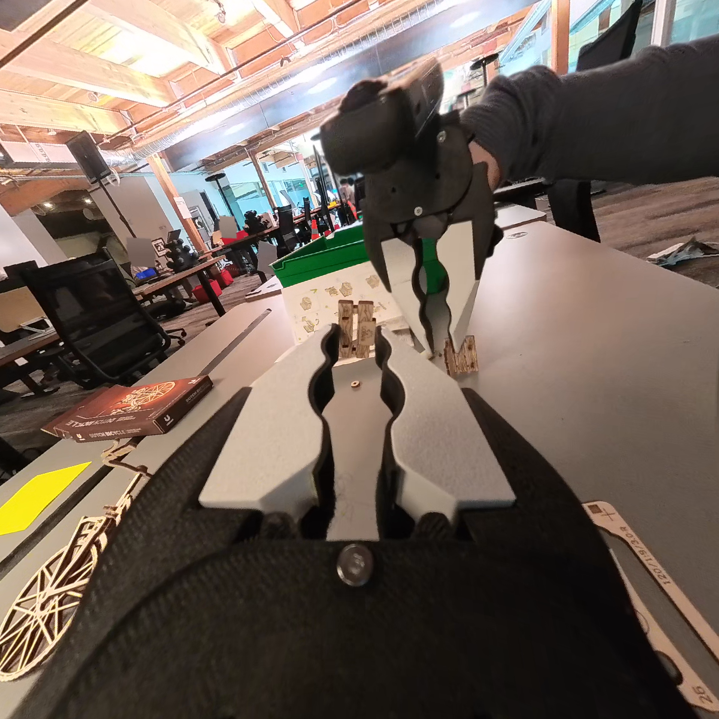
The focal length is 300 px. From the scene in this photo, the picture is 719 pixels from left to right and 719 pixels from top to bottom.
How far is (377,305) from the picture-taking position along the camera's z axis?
1.377ft

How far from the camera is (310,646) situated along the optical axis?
4.2 centimetres

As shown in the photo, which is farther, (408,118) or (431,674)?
(408,118)

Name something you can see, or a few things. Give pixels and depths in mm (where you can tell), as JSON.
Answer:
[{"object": "grey table", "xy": [583, 369], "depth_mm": 229}, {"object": "wooden bicycle wheel", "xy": [42, 607], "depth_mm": 182}, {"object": "brown box", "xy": [128, 408], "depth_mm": 383}, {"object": "green bin", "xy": [322, 260], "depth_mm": 480}, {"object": "small wooden block assembly", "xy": [356, 328]}]

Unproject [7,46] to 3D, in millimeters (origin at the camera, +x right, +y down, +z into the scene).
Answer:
(-3456, -3066, 2960)

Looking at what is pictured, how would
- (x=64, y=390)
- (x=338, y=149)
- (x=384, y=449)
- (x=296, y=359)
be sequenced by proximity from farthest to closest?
(x=64, y=390) → (x=384, y=449) → (x=338, y=149) → (x=296, y=359)

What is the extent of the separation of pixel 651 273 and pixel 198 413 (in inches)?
20.53

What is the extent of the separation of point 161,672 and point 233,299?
5126 millimetres

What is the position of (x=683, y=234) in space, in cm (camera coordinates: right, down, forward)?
(211.2, -81.7, 196.8)

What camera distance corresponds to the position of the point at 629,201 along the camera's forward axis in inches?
113.90

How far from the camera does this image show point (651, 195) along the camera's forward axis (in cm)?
286.0

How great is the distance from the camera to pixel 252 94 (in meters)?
4.964

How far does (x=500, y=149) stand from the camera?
22.7 centimetres

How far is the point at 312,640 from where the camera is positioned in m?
0.042

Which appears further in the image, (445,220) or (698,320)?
(698,320)

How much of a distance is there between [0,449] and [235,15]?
586.5 centimetres

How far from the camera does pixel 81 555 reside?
0.194 meters

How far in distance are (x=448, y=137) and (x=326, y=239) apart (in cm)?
52.0
